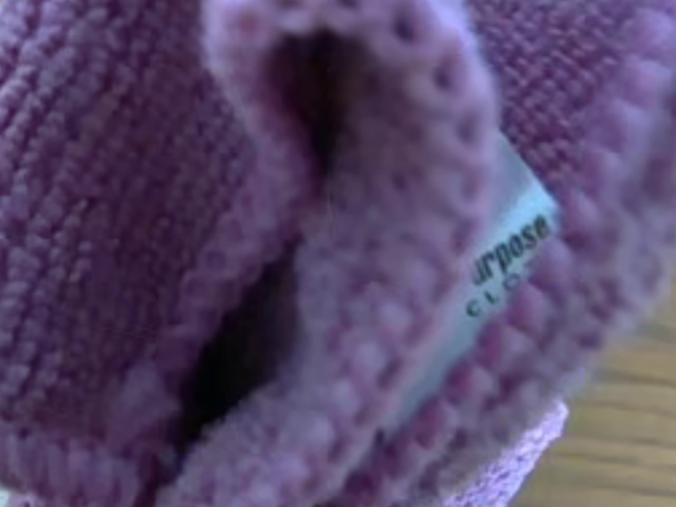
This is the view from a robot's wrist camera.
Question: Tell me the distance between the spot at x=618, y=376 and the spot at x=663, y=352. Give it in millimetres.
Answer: 13 mm

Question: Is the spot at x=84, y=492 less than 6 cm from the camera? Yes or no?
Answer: no

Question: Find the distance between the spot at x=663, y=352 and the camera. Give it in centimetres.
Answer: 22.0 cm

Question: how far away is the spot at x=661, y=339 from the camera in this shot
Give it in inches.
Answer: 8.7 in

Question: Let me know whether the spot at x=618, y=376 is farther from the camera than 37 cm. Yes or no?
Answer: no

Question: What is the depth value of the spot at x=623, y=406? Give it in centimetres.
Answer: 21.7 cm

